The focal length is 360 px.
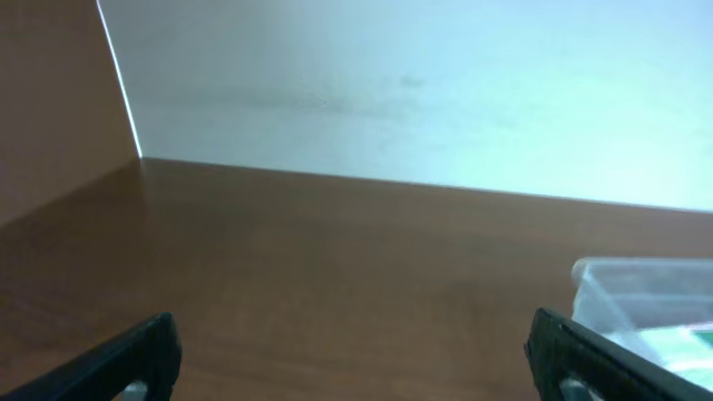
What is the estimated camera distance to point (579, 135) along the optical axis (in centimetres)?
55.2

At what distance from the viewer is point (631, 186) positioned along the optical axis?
22.57 inches

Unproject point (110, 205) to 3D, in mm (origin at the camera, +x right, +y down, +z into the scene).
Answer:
(-366, 6, 532)

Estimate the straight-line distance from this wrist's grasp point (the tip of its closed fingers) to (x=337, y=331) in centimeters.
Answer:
25.5

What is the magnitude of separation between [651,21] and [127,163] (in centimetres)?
86.2

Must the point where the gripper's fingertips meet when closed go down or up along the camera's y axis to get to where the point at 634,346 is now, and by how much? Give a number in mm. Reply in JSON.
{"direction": "down", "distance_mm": 49}

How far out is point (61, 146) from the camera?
55.3 cm

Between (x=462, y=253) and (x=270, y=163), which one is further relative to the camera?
(x=270, y=163)

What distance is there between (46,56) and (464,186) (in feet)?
2.193

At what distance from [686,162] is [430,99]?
398 mm

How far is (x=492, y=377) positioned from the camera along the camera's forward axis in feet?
0.967

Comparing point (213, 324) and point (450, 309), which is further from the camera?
point (450, 309)

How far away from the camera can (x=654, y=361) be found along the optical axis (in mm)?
192

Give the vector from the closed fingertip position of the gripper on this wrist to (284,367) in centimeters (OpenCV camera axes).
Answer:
(-5.9, 10.4, 20.4)

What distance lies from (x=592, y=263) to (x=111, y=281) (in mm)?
457

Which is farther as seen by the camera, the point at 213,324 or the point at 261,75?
the point at 261,75

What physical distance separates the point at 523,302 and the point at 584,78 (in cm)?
35.1

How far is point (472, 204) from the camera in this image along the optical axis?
566mm

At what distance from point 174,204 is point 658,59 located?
28.24 inches

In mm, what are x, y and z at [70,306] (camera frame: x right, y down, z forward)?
(-281, 104, 351)

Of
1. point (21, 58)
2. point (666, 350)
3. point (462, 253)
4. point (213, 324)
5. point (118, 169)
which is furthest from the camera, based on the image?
point (118, 169)

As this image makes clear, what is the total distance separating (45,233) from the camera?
462 mm

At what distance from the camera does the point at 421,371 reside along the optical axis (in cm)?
29.8

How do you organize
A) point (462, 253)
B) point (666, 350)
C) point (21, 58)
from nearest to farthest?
point (666, 350), point (462, 253), point (21, 58)

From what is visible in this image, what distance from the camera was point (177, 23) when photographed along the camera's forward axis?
58.1 cm

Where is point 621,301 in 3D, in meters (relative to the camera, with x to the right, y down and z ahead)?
(0.210, 0.080, 0.285)

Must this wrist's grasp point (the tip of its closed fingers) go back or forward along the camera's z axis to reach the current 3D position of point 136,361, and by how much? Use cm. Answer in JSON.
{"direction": "back", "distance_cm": 1.9}
